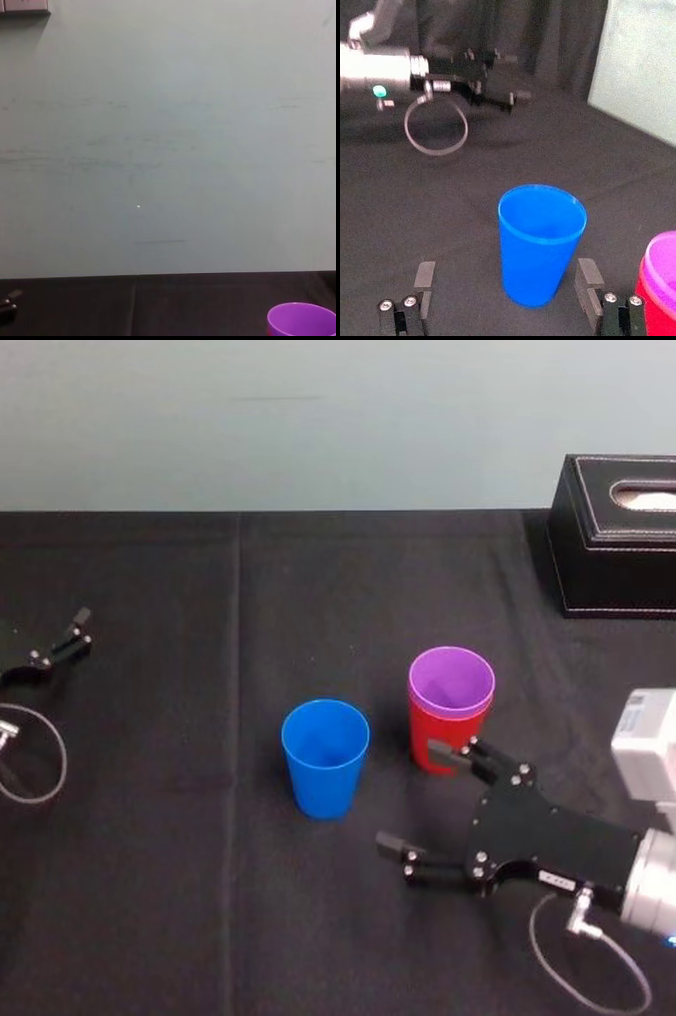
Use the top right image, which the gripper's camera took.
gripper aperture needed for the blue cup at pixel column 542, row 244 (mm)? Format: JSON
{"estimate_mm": 55}

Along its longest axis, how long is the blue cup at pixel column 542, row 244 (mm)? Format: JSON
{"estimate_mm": 97}

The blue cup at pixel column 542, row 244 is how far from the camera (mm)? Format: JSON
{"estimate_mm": 224}

